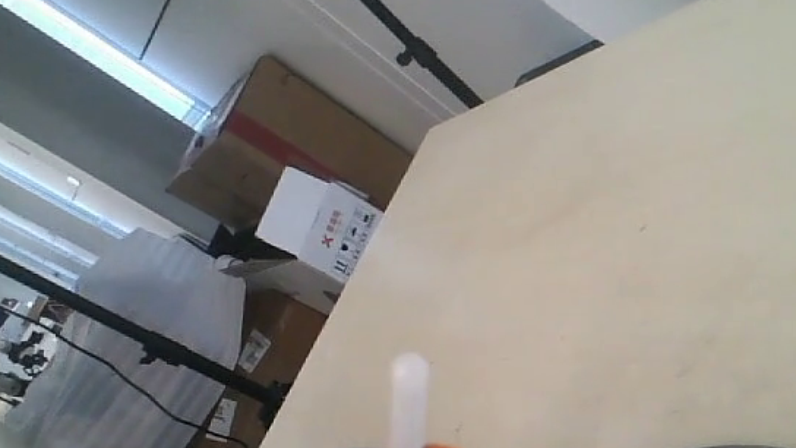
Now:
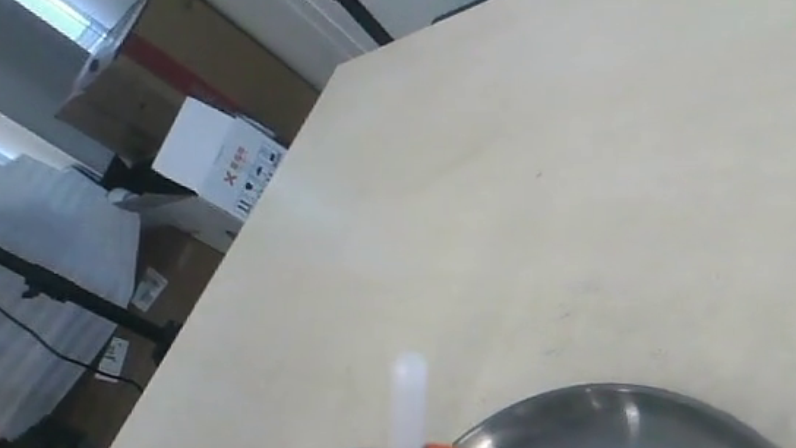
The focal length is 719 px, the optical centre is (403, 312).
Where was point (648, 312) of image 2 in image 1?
[778, 369]
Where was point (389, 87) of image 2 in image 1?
[483, 147]
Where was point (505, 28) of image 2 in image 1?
[598, 84]
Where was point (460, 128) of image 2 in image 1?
[558, 184]
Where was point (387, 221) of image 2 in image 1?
[488, 280]
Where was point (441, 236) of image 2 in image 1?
[545, 293]
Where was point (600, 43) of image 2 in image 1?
[701, 93]
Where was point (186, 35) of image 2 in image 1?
[283, 109]
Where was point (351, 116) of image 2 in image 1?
[446, 177]
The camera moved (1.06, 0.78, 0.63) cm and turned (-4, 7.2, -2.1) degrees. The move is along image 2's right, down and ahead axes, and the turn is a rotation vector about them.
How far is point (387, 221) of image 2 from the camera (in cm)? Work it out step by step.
In image 1: (488, 280)
Lens distortion: small
Without the rotation = (488, 280) rotated by (4, -7.2, 2.1) degrees = (399, 231)
Shift in x = 399 - 387 = 12 px
Pixels from centre = 399 - 403 = -4 px
Depth = (focal length * move right - pixels from centre * move ahead) / shift = (719 * 1.06 - (-4) * 0.63) / 12 = (762.14 - (-2.52)) / 12 = 764.66 / 12 = 63.7 cm
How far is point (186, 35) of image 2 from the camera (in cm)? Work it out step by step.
In image 1: (283, 109)
Lens distortion: small
Without the rotation = (283, 109) rotated by (4, -7.2, 2.1) degrees = (193, 40)
Shift in x = 193 - 186 = 7 px, too small to triangulate
Estimated depth ≈ 213.8 cm
